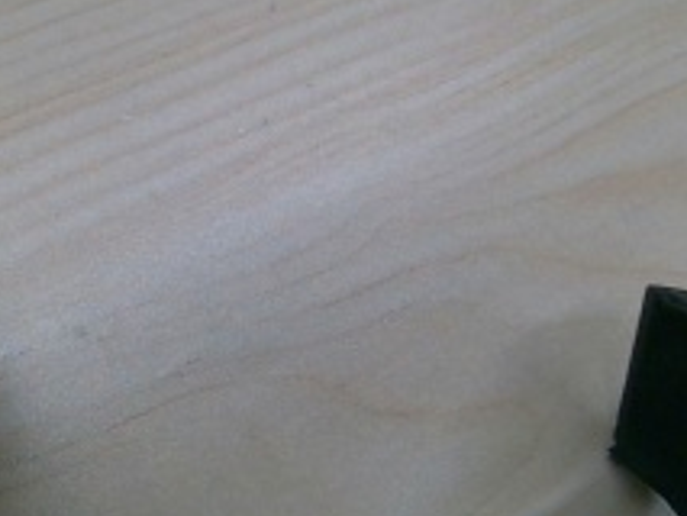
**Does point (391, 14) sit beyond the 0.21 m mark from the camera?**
No

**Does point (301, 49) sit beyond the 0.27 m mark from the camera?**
No

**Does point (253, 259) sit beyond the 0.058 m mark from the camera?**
Yes

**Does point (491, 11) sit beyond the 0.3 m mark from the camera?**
No

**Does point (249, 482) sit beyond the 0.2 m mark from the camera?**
No

